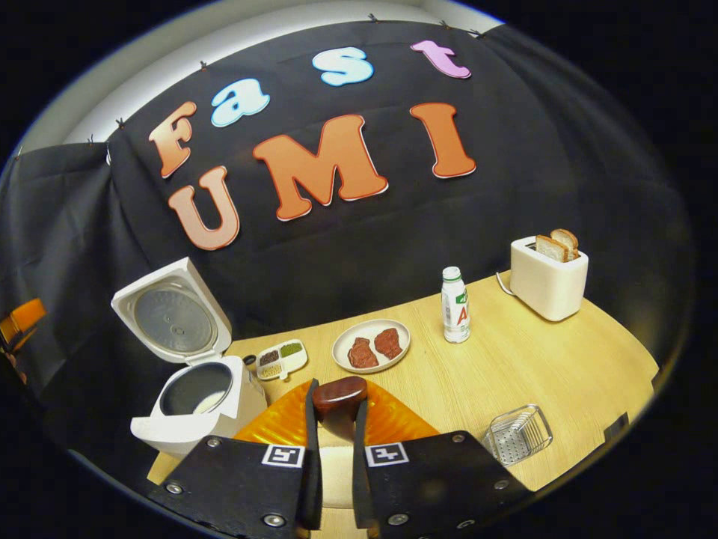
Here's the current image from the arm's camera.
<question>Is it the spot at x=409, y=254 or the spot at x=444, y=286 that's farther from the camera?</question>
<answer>the spot at x=409, y=254</answer>
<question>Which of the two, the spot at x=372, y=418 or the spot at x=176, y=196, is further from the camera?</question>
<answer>the spot at x=176, y=196</answer>
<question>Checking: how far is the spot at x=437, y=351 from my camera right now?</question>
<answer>0.496 m</answer>
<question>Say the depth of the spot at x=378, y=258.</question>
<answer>0.780 m</answer>
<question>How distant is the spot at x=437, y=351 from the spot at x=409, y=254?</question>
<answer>0.380 m</answer>
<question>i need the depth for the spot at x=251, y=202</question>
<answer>0.719 m</answer>
